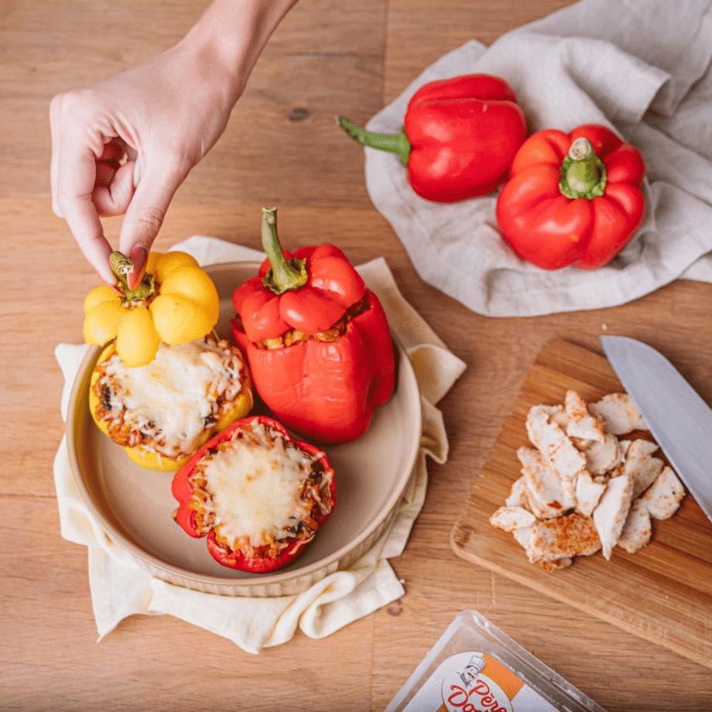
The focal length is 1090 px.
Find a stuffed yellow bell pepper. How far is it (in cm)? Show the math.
Position in the image: (162, 361)
Edges: (150, 255), (176, 468)
Size in the image = sqrt((176 - 150)**2 + (468 - 255)**2) = 215 px
Physical size ~ 11.3 cm
Depth = focal length * physical size / size in the image = 1090 * 11.3 / 215 = 57.3 cm
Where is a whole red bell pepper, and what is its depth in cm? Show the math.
Position in the image: (313, 340)
Edges: (265, 210), (350, 439)
Size in the image = sqrt((350 - 265)**2 + (439 - 210)**2) = 244 px
Physical size ~ 13.1 cm
Depth = focal length * physical size / size in the image = 1090 * 13.1 / 244 = 58.5 cm
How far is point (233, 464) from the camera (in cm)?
56.3
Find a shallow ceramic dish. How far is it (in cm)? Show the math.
Position in the image: (188, 556)
Edges: (80, 491), (408, 476)
Size in the image = sqrt((408 - 80)**2 + (491 - 476)**2) = 328 px
Physical size ~ 17.8 cm
Depth = focal length * physical size / size in the image = 1090 * 17.8 / 328 = 59.2 cm
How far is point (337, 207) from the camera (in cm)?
70.5
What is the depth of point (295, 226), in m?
0.698
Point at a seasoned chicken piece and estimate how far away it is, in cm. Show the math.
Position in the image: (613, 511)
Edges: (604, 556), (622, 474)
Size in the image = sqrt((622 - 604)**2 + (556 - 474)**2) = 84 px
Physical size ~ 4.4 cm
Depth = focal length * physical size / size in the image = 1090 * 4.4 / 84 = 57.1 cm
